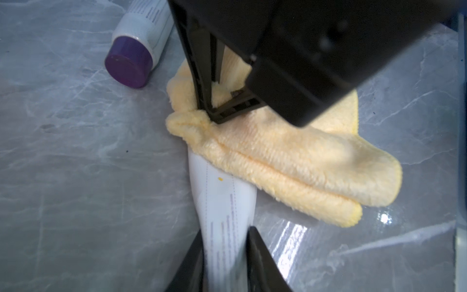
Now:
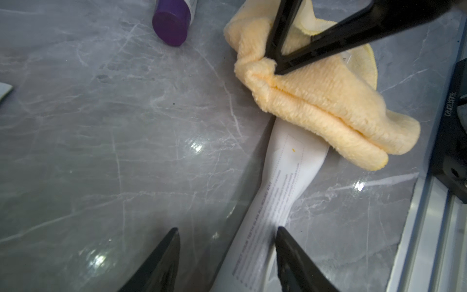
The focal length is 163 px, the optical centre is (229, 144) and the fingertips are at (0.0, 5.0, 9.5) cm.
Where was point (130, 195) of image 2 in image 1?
[48, 281]
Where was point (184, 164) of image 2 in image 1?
[129, 229]
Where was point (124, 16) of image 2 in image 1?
[87, 64]
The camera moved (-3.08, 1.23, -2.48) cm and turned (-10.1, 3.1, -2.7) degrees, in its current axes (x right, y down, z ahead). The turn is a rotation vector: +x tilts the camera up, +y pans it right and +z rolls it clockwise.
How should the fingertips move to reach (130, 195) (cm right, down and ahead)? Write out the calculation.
In image 1: (48, 281)
Lens distortion: small
With the camera's turn undone = (48, 281) rotated by (10.1, -3.1, 2.7) degrees = (45, 236)
Disparity in x = 45 − 130 = -85 px
Pixels from centre = 45 − 229 = -184 px
Depth = (focal length × move right − pixels from centre × move ahead) ÷ disparity = (163 × (-3.08) − (-184) × (-2.48)) ÷ (-85) = (-502.04 − 456.32) ÷ (-85) = -958.36 ÷ (-85) = 11.3 cm
Right of the camera ≈ -6.9 cm
Down from the camera ≈ 3.3 cm
From the fingertips = (right, down, depth) − fingertips = (-6.9, 3.3, 11.3) − (0.0, 5.0, 9.5) = (-6.9, -1.7, 1.8) cm
Is that point where the fingertips would close? no
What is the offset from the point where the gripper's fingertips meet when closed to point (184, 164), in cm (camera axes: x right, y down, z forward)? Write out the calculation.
In image 1: (129, 229)
Lens distortion: small
With the camera's turn undone = (129, 229) rotated by (10.1, -3.1, 2.7) degrees = (121, 193)
Disparity in x = 121 − 184 = -63 px
Pixels from centre = 121 − 229 = -108 px
Depth = (focal length × move right − pixels from centre × move ahead) ÷ disparity = (163 × (-3.08) − (-108) × (-2.48)) ÷ (-63) = (-502.04 − 267.84) ÷ (-63) = -769.88 ÷ (-63) = 12.2 cm
Right of the camera = (x − centre x) × depth ÷ focal length = (184 − 229) × 12.2 ÷ 163 = -3.4 cm
Down from the camera = (y − centre y) × depth ÷ focal length = (164 − 144) × 12.2 ÷ 163 = 1.5 cm
From the fingertips = (right, down, depth) − fingertips = (-3.4, 1.5, 12.2) − (0.0, 5.0, 9.5) = (-3.4, -3.5, 2.7) cm
Is that point where the fingertips would close? no
